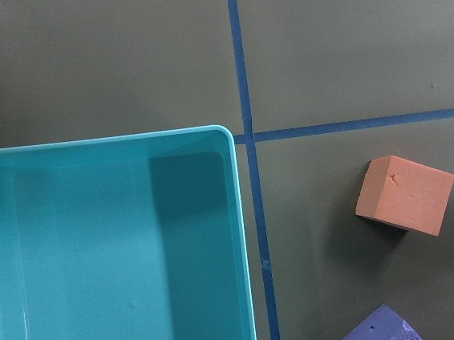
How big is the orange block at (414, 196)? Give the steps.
True size ≈ 8.1 cm
Edges: (363, 181), (445, 206)
Size in the image = √((445 − 363)² + (206 − 181)²) = 86 px
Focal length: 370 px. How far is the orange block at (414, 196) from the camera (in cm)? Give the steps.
Depth = focal length × true size / size in the image = 370 × 8.1 / 86 = 34.8 cm
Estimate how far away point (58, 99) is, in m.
0.396
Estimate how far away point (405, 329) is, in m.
0.347
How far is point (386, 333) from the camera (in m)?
0.358
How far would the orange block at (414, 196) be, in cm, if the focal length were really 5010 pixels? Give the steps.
Depth = focal length × true size / size in the image = 5010 × 8.1 / 86 = 471.9 cm
